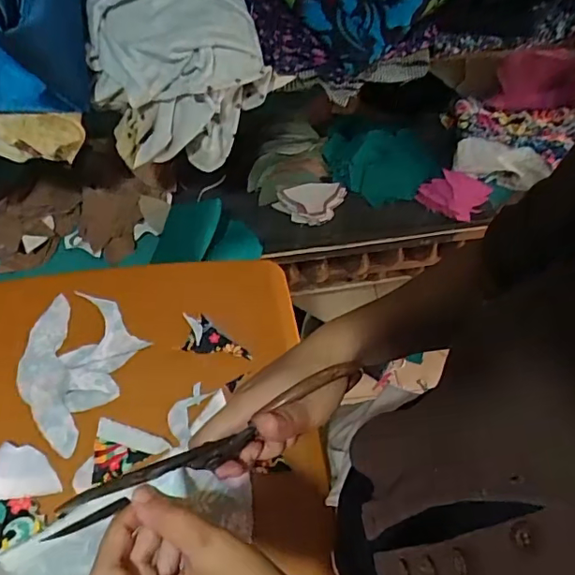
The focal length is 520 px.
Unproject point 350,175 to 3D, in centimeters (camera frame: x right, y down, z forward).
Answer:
(10.2, -18.0, 84.1)

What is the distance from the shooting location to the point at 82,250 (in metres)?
0.79

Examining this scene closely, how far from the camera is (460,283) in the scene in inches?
15.55

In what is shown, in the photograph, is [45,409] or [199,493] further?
[45,409]

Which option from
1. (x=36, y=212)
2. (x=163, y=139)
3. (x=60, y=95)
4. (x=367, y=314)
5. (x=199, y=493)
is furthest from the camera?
(x=36, y=212)

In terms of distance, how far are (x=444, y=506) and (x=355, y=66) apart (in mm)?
474

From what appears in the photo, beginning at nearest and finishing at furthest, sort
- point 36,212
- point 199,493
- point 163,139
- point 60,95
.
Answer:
point 199,493 < point 60,95 < point 163,139 < point 36,212

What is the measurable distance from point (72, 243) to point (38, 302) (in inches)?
6.21

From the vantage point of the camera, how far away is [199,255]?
749mm

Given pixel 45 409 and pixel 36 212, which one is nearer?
pixel 45 409

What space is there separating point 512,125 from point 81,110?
652 millimetres

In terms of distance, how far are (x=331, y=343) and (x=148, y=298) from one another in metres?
0.35

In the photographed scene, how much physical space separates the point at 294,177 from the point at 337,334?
51.5cm

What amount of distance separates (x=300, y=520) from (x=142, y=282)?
1.098 feet

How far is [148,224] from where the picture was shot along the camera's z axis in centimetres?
80.1

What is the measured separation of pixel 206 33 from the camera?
537mm

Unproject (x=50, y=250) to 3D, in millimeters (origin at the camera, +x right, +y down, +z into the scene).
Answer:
(-352, -55, 777)

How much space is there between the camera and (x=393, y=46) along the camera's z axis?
58.3cm

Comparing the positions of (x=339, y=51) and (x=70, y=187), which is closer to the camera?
(x=339, y=51)

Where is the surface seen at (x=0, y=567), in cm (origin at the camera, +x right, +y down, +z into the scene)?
(-26.9, 26.2, 49.1)

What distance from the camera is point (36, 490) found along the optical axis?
0.54 metres

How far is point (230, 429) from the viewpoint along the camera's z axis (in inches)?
12.83

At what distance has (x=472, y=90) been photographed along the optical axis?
999 millimetres
